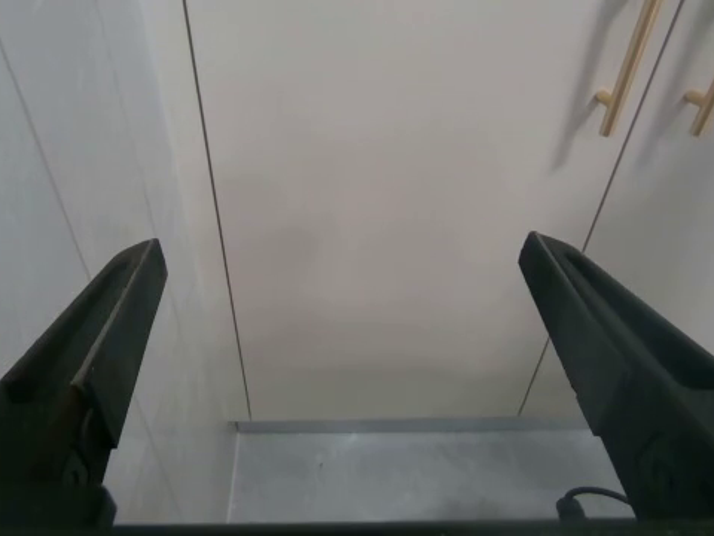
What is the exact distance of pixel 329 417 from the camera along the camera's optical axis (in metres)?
0.717

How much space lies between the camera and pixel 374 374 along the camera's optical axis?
664mm

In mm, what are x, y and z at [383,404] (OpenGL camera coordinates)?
(37, -198, -710)

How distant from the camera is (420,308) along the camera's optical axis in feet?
1.963

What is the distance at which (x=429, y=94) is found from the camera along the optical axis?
44.2 cm

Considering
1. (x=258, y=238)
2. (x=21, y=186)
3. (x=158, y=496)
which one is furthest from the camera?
(x=258, y=238)

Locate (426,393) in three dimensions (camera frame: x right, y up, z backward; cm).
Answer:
(9.8, -18.0, -70.5)

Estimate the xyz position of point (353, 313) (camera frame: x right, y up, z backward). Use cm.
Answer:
(-0.5, -5.5, -59.1)

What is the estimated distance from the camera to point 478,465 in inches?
31.28

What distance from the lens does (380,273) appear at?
0.557 metres

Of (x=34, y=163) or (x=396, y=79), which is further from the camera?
(x=396, y=79)

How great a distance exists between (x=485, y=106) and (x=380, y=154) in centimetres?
10.3

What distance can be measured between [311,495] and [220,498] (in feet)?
0.488

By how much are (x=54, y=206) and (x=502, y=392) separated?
2.121 feet

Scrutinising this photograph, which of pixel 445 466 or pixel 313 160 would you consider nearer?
pixel 313 160

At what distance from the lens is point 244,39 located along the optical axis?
393 mm

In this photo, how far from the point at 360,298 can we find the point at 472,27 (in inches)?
11.86

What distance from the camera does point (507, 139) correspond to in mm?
479

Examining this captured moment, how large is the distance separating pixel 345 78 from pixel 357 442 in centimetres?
59.7

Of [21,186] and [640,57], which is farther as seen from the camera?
[640,57]

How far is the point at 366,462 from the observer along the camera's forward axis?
0.781 metres

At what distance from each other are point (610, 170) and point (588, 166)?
26 millimetres

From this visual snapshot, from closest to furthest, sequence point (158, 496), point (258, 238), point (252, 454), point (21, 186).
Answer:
1. point (21, 186)
2. point (158, 496)
3. point (258, 238)
4. point (252, 454)
